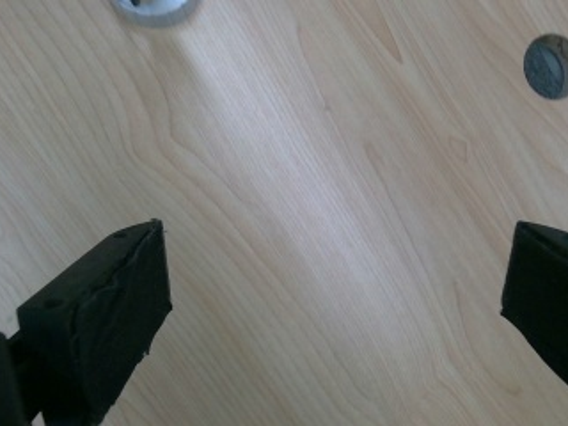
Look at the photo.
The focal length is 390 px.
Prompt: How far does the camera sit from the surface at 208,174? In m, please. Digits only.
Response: 0.248

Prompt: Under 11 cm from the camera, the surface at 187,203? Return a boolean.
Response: False

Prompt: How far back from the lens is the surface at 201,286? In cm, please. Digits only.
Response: 24.8

